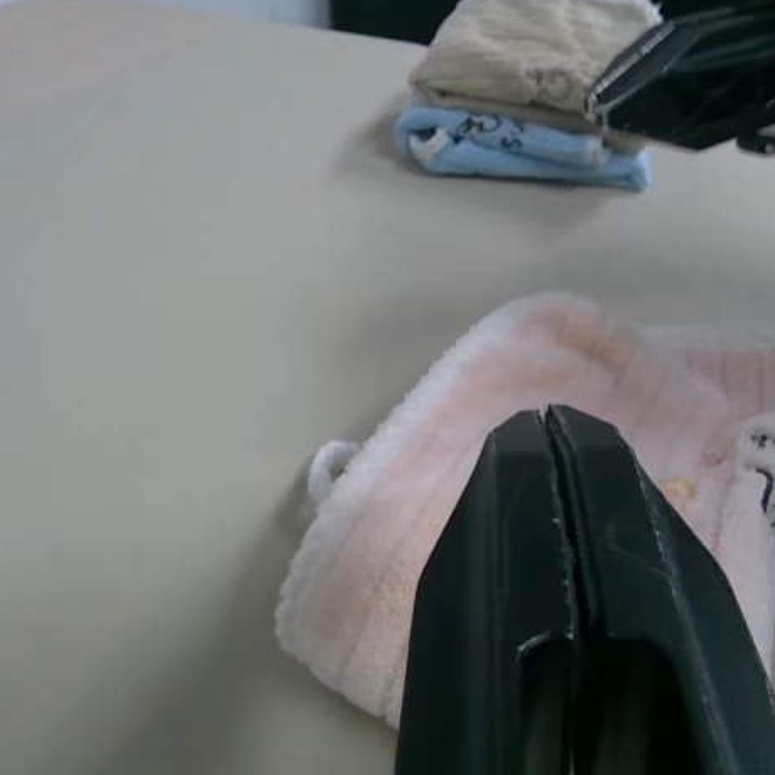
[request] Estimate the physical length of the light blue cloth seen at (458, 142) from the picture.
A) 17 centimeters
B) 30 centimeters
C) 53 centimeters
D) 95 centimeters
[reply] A
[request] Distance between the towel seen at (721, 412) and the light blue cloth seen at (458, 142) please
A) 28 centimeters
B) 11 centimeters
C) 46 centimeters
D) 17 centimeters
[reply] A
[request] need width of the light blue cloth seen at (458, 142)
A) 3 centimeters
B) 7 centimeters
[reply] A
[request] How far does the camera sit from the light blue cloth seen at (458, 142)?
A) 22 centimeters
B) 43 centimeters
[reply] B
